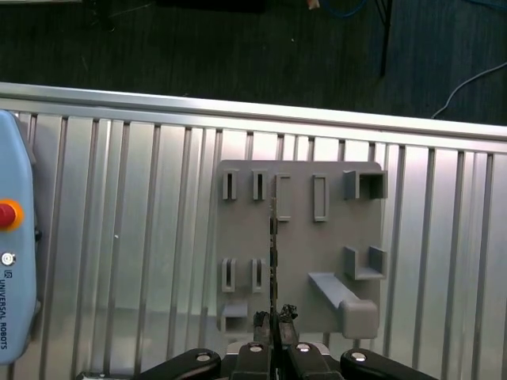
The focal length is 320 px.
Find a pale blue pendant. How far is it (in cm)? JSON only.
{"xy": [16, 260], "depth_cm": 35.3}
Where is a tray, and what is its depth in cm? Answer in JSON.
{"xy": [301, 237], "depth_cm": 39.3}
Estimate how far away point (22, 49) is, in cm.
120.9
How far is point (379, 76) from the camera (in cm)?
123.2
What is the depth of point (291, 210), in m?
0.393
